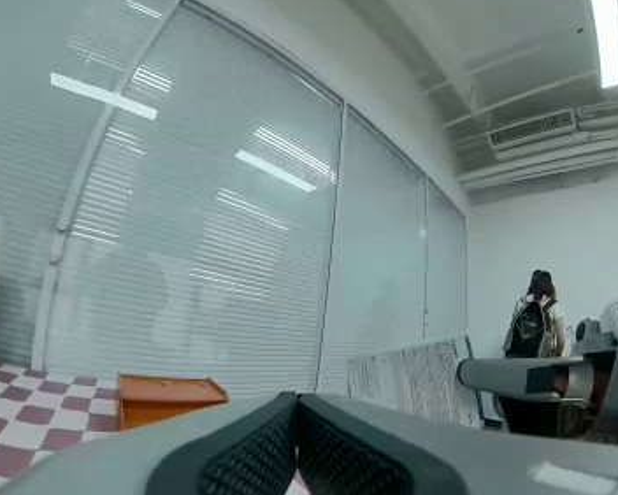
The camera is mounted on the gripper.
Question: As seen in the photo, which lies farther from the camera: point <269, 301> or point <388, 334>?
Answer: point <388, 334>

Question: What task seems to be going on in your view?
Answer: Unclear; no object being handled

Question: For this image, is the camera closer to the orange box at pixel <169, 397> or not, when compared with point <141, 373>? (Y/N)
Answer: Y

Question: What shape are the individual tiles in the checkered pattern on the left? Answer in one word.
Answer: Square

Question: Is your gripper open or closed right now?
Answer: Closed, or nearly so

